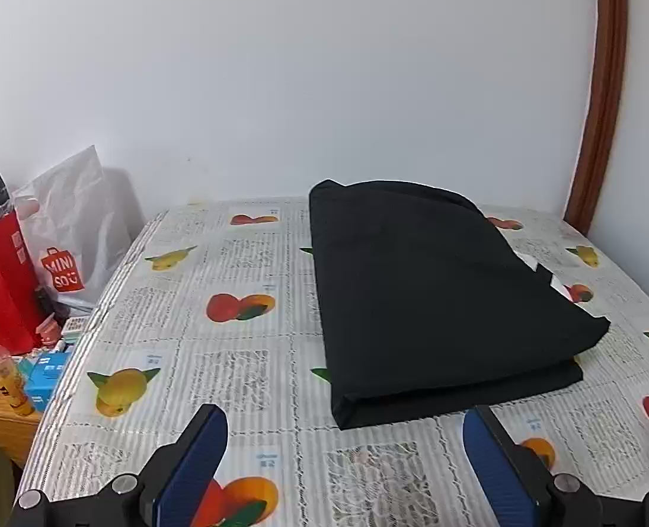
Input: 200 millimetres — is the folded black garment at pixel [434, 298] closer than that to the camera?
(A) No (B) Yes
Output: (A)
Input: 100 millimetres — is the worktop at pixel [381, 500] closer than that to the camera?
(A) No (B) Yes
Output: (A)
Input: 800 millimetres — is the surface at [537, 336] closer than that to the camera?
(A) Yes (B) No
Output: (A)
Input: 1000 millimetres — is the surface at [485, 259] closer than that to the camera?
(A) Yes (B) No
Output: (A)
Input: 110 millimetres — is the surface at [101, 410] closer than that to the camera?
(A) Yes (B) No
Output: (B)
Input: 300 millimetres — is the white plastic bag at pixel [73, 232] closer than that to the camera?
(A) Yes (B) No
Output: (B)
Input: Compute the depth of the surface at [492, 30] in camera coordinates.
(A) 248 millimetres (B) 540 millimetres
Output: (B)
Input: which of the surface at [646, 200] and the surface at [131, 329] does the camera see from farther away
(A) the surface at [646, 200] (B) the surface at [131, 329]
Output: (A)
